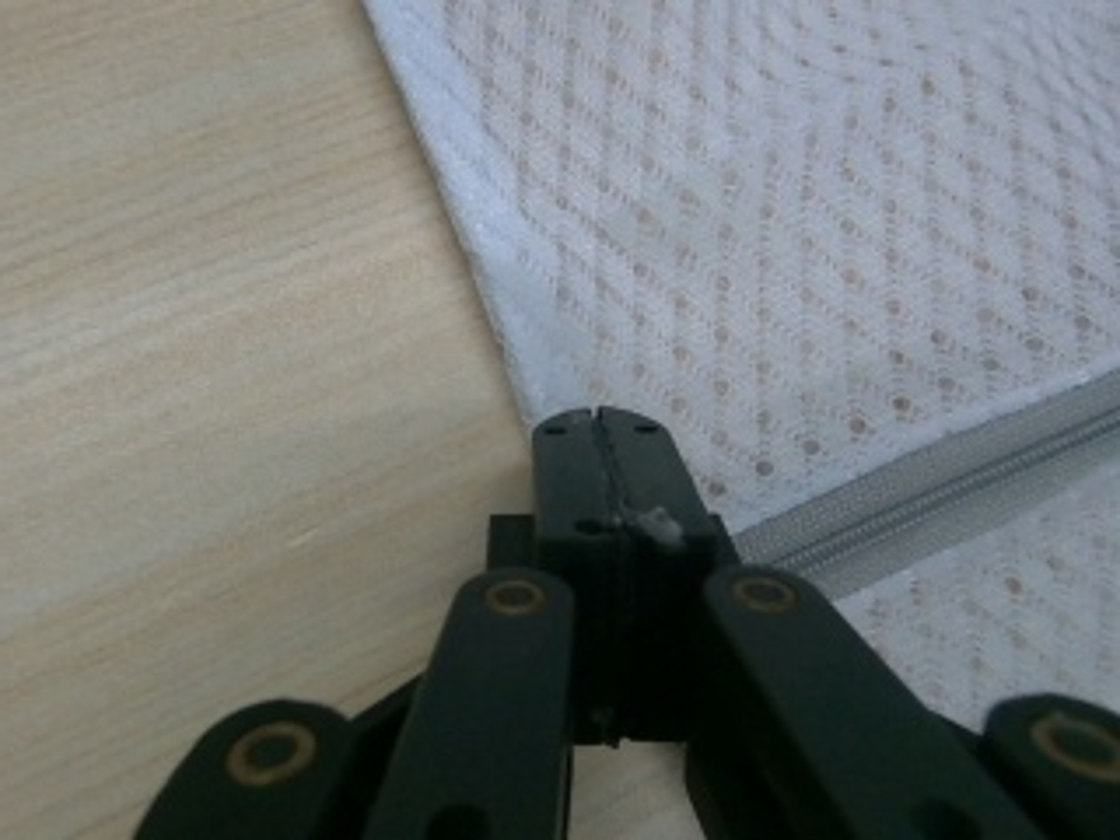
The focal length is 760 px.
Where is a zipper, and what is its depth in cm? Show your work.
Position in the image: (999, 463)
Edge pixels: (1002, 414), (1043, 500)
Span in pixels = √((1043 - 1002)² + (500 - 414)²) = 95 px
Real span ≈ 1.7 cm
Distance from the camera = focal length · real span / span in pixels = 760 · 1.7 / 95 = 13.6 cm
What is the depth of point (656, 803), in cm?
10.9
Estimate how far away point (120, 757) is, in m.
0.10
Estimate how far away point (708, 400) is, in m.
0.12
